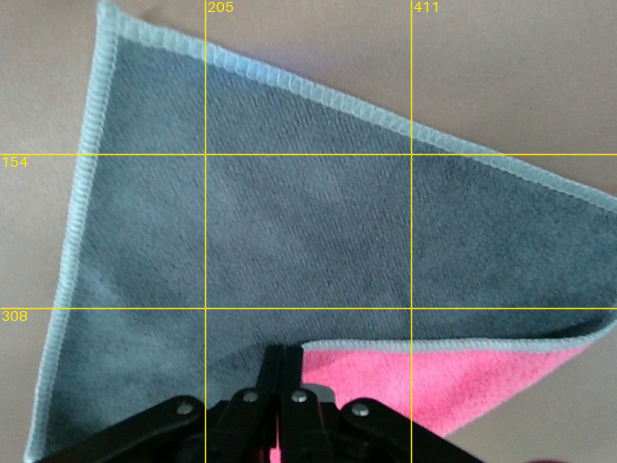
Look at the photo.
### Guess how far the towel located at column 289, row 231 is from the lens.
150mm

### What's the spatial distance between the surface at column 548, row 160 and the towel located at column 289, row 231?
111mm

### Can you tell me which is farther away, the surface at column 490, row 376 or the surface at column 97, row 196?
the surface at column 490, row 376

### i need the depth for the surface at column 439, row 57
136mm

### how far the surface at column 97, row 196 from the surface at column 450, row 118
136mm

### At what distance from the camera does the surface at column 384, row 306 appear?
165mm

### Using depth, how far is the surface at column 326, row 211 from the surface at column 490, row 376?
113mm

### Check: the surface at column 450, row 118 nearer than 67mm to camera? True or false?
false

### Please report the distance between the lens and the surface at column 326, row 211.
149mm

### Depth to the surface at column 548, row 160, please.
153mm

